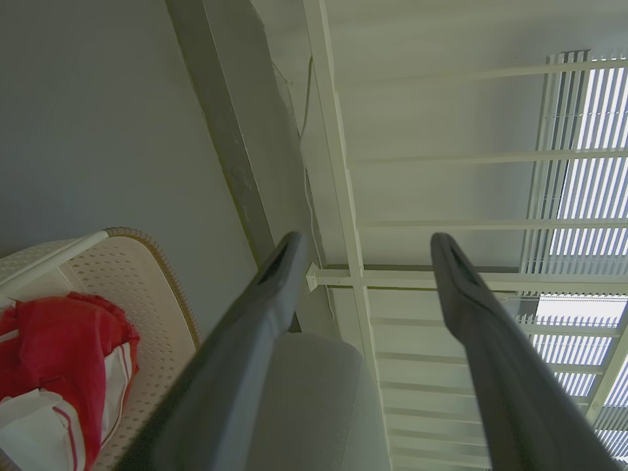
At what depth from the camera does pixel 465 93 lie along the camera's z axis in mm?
858

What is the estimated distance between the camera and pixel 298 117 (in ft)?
3.26

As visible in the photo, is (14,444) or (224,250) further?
(224,250)

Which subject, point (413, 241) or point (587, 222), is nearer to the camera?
point (587, 222)

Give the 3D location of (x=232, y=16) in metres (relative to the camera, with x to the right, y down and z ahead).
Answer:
(-0.173, -0.464, 0.674)

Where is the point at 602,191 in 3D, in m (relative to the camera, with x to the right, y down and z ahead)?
(0.788, -0.120, 0.764)

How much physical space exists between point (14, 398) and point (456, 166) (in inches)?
42.12

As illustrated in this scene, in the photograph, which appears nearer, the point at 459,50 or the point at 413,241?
the point at 459,50

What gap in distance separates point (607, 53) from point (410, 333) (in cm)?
104.7

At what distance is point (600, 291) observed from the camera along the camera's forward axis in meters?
0.82

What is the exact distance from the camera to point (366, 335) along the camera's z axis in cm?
114.7

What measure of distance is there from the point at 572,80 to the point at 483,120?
0.783 feet

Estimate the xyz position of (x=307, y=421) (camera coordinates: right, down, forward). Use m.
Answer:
(-0.011, 0.348, 0.606)

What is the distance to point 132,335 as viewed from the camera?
47.9cm

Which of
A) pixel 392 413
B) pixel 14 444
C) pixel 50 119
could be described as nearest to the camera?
pixel 14 444

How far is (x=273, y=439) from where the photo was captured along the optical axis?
58.6 centimetres

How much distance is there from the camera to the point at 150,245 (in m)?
0.41

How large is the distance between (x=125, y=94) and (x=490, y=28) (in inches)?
32.42

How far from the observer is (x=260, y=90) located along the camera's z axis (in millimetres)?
788

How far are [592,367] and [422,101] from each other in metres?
1.11

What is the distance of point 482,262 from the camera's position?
1.09 m

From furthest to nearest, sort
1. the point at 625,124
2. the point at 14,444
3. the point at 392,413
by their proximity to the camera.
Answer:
1. the point at 392,413
2. the point at 625,124
3. the point at 14,444

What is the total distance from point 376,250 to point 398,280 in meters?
0.27
